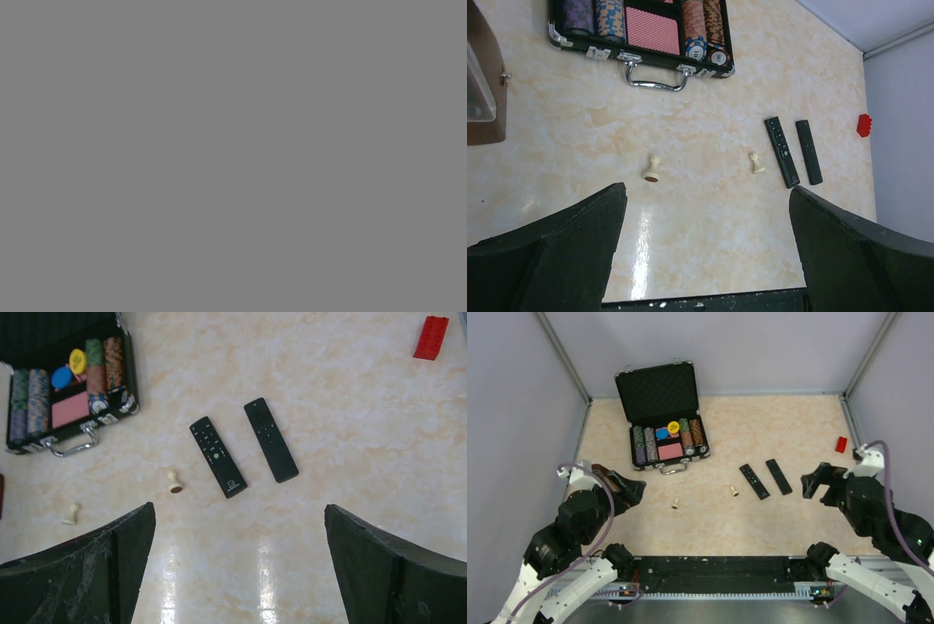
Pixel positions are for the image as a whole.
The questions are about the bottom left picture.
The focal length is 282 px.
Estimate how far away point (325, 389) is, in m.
0.469
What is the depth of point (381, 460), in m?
0.416
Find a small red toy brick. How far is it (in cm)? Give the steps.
Pixel: (431, 338)
Edges: (421, 333), (442, 341)
Size in pixels = sqrt((442 - 421)^2 + (341 - 333)^2) = 22 px
Real size: about 3.3 cm
Distance from the camera = focal length * real size / size in pixels = 282 * 3.3 / 22 = 42.3 cm
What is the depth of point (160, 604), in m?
0.440
